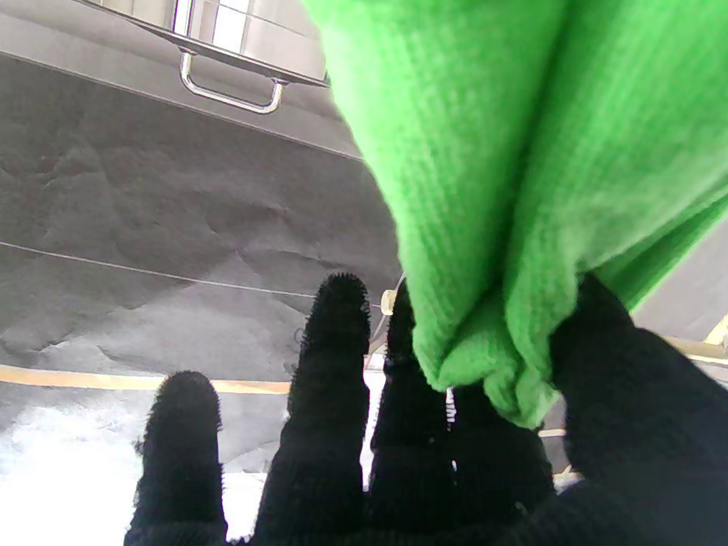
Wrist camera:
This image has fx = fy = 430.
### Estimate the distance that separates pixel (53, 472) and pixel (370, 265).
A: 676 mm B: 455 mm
B

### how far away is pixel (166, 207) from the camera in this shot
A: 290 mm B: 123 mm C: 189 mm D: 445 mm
D

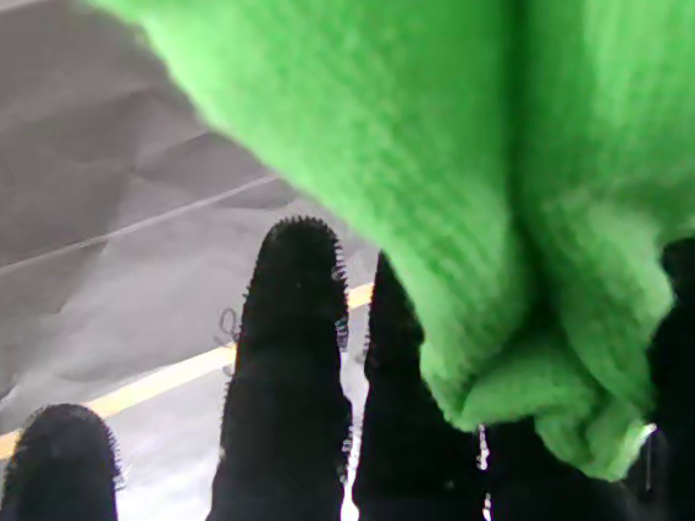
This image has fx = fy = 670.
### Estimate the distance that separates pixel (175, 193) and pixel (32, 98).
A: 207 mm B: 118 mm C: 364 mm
B

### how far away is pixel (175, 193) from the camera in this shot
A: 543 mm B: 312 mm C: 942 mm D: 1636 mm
A

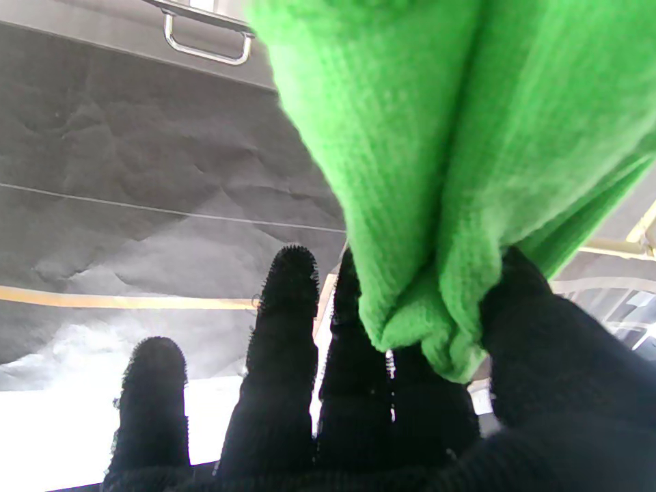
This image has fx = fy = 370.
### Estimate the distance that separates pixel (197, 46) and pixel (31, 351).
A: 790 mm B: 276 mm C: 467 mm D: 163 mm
C

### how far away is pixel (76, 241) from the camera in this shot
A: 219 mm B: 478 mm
B

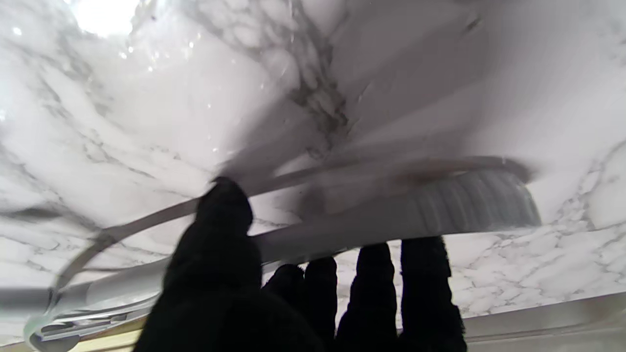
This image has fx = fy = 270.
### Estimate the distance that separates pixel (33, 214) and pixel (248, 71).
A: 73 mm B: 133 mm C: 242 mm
B

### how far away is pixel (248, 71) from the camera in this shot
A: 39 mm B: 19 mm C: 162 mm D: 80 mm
D

